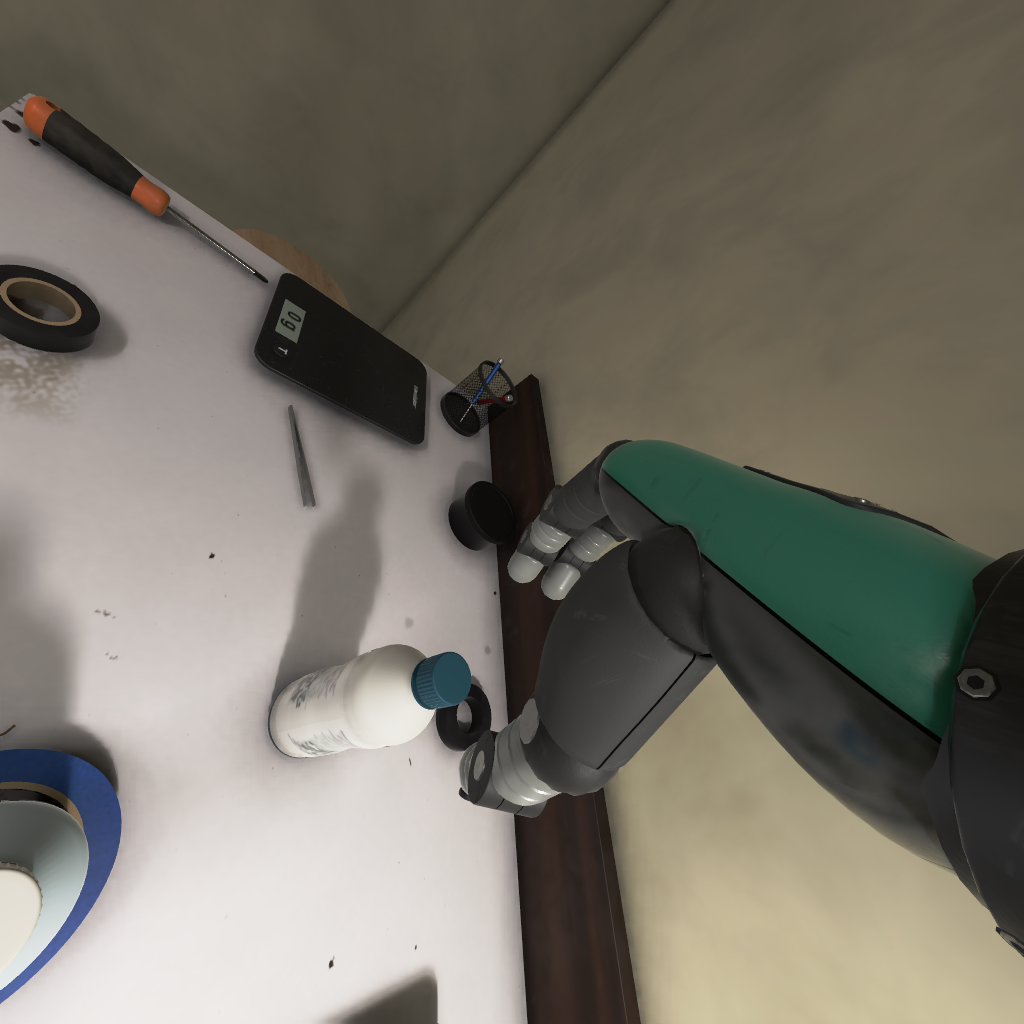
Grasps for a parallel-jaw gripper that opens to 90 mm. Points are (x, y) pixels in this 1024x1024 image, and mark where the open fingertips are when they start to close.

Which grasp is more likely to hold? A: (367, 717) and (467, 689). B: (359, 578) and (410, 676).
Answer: A

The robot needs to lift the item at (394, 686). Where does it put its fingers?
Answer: [[421, 629], [421, 751]]

